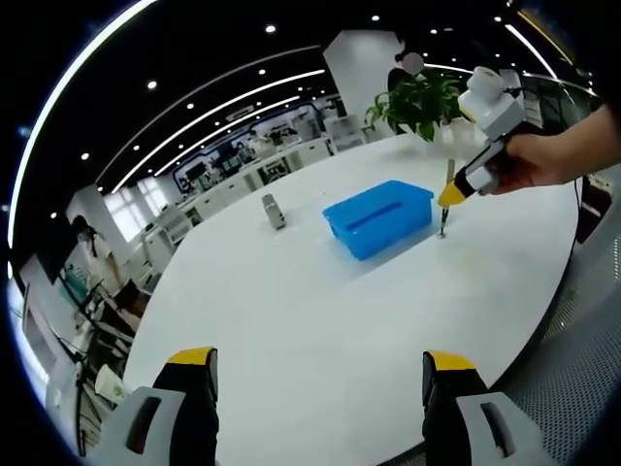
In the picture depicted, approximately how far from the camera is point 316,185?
27.22 inches

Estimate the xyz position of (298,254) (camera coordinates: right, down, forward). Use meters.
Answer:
(-0.045, 0.005, 0.384)

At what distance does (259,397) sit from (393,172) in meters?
0.635

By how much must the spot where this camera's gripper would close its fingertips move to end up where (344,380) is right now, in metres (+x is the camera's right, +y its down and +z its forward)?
(0.019, 0.069, 0.060)

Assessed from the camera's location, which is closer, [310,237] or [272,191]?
[310,237]

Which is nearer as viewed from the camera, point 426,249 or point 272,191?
point 426,249

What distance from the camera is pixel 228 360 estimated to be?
9.30 inches

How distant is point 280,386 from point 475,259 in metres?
0.294

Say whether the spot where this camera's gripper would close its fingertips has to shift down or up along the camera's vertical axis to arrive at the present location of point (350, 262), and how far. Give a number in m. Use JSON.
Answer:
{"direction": "up", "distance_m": 0.042}

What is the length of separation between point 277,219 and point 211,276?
0.723 ft

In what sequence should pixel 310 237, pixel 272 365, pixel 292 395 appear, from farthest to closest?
pixel 310 237, pixel 272 365, pixel 292 395

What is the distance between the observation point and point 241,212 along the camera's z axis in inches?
31.37

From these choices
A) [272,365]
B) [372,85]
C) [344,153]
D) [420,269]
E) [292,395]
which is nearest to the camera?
[292,395]

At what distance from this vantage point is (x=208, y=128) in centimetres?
404.1

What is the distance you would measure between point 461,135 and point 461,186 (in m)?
0.489

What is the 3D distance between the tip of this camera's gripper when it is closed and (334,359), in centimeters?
10.1

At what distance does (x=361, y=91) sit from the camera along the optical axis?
8.407 feet

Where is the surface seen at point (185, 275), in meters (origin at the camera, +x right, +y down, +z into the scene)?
(-0.414, 0.070, 0.519)

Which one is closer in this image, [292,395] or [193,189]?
[292,395]

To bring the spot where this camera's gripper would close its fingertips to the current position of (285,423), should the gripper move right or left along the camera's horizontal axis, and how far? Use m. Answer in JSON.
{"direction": "left", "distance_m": 0.040}

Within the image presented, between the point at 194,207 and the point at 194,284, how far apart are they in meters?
2.481

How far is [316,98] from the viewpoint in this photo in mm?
4465

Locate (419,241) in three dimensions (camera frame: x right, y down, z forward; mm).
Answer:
(153, -17, 296)

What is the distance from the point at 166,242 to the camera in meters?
2.403

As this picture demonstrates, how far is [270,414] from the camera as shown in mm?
162

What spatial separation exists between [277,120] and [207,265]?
528.5 centimetres

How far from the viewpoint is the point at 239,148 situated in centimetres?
451.9
